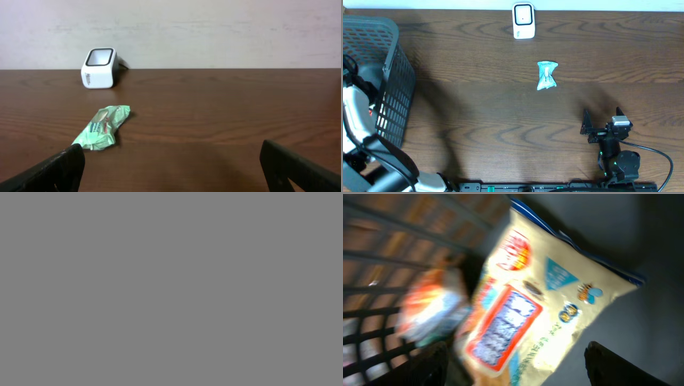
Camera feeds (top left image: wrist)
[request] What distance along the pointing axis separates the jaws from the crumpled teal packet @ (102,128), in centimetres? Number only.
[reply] 18.0
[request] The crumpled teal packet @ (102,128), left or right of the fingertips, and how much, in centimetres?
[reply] 11.8 to the left
